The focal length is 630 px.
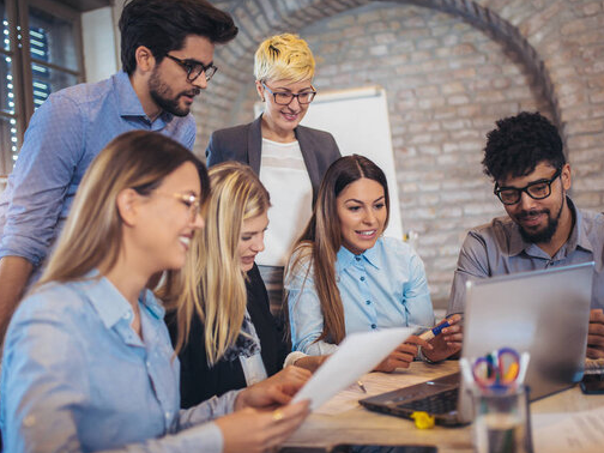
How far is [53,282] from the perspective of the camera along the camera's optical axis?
95 cm

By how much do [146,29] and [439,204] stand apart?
3.14 metres

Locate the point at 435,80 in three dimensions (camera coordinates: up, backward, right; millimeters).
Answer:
(1031, -4458, 946)

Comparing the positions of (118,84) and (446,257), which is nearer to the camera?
(118,84)

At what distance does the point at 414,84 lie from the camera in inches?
177

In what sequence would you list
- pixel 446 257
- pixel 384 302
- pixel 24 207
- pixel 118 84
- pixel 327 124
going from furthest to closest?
pixel 446 257
pixel 327 124
pixel 384 302
pixel 118 84
pixel 24 207

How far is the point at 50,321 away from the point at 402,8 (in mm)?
4158

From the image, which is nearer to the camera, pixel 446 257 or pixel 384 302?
pixel 384 302

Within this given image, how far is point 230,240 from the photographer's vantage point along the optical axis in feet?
4.98

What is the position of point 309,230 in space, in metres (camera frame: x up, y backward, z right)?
(-0.01, -2.09, 0.03)

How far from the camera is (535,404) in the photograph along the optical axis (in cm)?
108

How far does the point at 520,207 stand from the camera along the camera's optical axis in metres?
1.84

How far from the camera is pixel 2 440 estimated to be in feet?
3.31

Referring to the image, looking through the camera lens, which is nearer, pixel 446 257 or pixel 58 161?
pixel 58 161

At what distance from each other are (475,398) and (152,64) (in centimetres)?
124

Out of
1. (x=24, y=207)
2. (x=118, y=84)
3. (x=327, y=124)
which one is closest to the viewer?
(x=24, y=207)

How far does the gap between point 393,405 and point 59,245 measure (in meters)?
0.62

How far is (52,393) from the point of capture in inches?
32.5

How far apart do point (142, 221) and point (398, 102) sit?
376 centimetres

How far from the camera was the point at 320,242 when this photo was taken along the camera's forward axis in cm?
201

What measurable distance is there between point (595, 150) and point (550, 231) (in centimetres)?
217

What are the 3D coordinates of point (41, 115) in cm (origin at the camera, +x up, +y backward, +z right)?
(27, -152, -63)

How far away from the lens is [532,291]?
0.99 m
